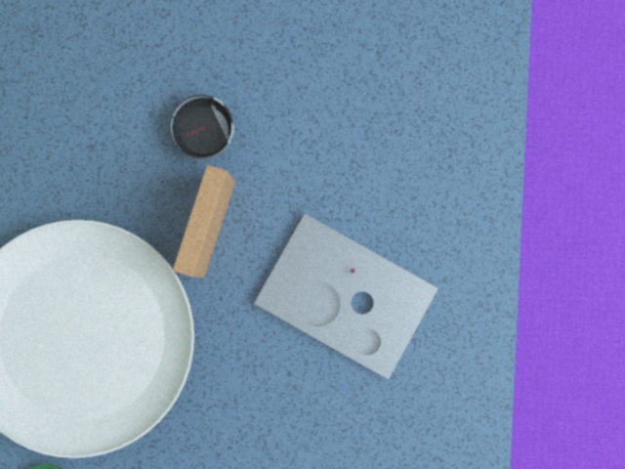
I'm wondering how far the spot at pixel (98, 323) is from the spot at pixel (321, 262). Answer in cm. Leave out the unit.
21.6
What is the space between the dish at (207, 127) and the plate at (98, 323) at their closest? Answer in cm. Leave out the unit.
8.7
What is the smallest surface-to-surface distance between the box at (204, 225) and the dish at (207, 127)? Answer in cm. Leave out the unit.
1.5
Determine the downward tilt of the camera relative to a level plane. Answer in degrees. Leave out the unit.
87
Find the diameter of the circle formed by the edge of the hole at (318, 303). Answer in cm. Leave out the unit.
4.2
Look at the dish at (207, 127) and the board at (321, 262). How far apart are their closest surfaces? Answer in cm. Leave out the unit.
9.5
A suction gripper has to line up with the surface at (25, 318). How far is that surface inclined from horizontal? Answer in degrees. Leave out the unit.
0
